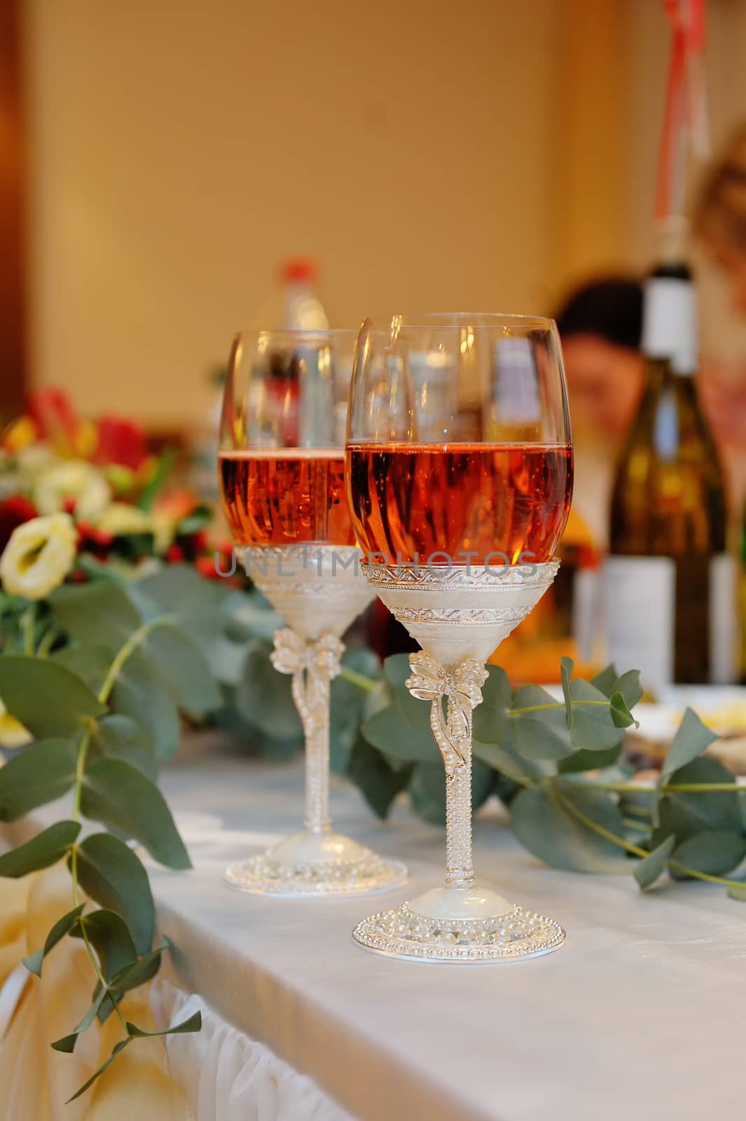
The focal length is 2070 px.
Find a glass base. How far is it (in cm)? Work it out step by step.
Position in the image: (458, 928)
Edges: (355, 928), (564, 930)
Size in pixels = √((564 - 355)² + (930 - 928)²) = 209 px
Real size ≈ 7.4 cm
Distance = focal length × real size / size in pixels = 2070 × 7.4 / 209 = 73.3 cm
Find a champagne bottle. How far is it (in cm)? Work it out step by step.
Position in the image: (669, 511)
Edges: (669, 242), (669, 683)
Size in pixels = 683 - 242 = 441 px
Real size ≈ 27.9 cm
Distance = focal length × real size / size in pixels = 2070 × 27.9 / 441 = 131.0 cm
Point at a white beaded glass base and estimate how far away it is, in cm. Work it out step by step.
Position in the image: (457, 686)
Edges: (457, 569), (457, 958)
Size in pixels = 958 - 569 = 389 px
Real size ≈ 13.9 cm
Distance = focal length × real size / size in pixels = 2070 × 13.9 / 389 = 74.0 cm
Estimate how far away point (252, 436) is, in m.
0.837
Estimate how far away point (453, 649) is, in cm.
73.5
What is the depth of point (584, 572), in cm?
130.7
